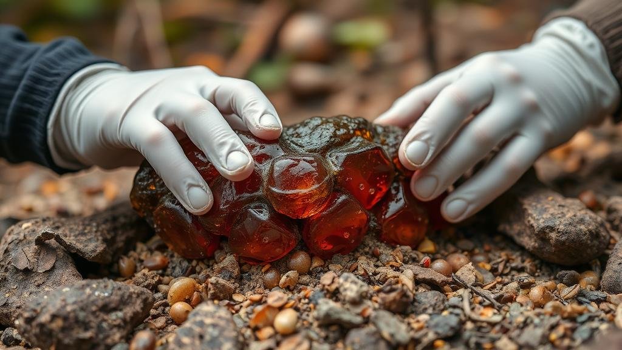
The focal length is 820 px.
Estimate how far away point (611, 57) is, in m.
0.637
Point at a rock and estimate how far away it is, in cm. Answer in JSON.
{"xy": [550, 223], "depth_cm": 55.1}
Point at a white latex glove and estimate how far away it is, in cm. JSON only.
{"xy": [158, 122], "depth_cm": 55.5}
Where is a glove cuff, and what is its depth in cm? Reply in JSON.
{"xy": [63, 109], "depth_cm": 61.9}
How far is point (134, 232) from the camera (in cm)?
59.8
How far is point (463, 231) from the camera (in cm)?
60.7
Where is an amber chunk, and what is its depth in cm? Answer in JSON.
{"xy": [294, 193], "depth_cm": 51.2}
